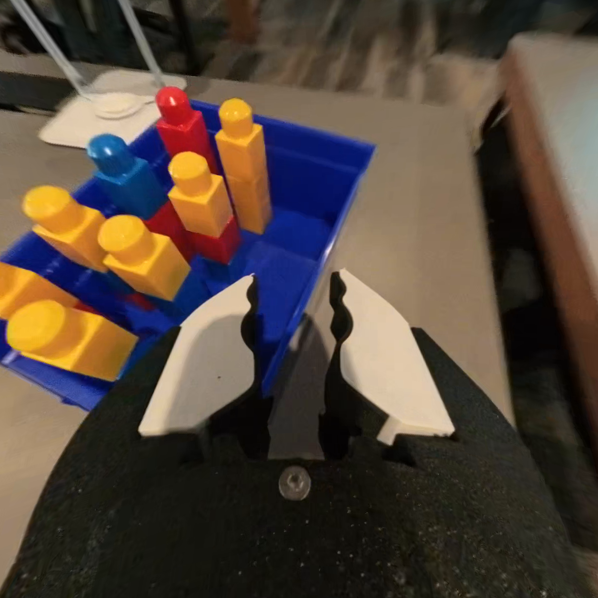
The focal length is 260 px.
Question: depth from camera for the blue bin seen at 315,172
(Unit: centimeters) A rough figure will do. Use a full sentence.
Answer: The depth at the blue bin seen at 315,172 is 28 centimetres.

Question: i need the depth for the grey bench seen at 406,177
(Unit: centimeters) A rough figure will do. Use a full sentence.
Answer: The image puts the grey bench seen at 406,177 at a depth of 38 centimetres.

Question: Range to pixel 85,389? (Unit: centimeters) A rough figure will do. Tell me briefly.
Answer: Pixel 85,389 has a depth from the camera of 19 centimetres.

